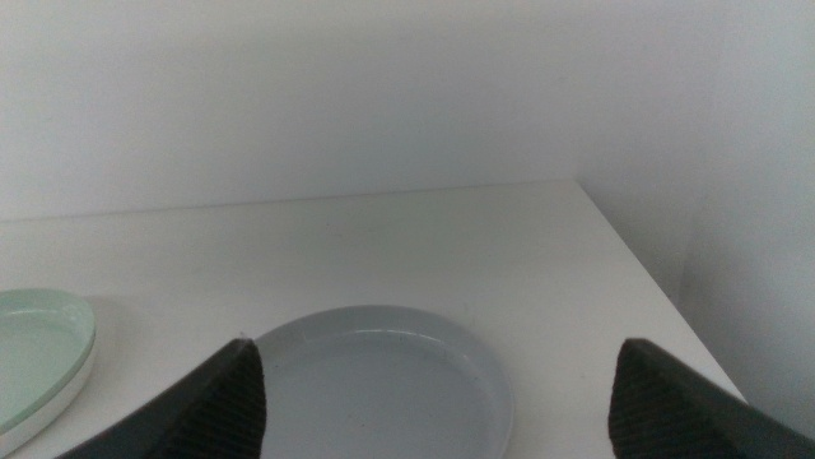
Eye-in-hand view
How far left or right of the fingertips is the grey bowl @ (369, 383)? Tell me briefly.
Probably 3.2 centimeters left.
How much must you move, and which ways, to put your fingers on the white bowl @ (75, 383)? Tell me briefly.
22.5 centimeters left, 15.6 centimeters down and 22.0 centimeters forward, gripper frame.
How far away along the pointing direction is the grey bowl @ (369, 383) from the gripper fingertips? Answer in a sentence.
It's 21.3 centimeters.
